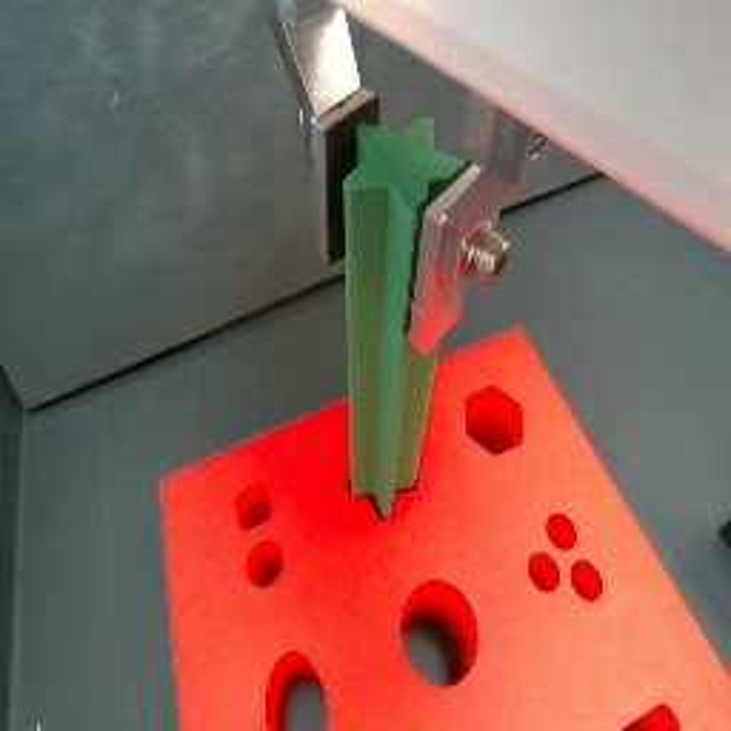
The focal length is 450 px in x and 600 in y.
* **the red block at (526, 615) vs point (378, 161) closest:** point (378, 161)
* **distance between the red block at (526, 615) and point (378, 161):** 17.2 centimeters
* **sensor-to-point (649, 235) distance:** 40.5 centimeters
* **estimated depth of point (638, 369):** 33.6 centimeters
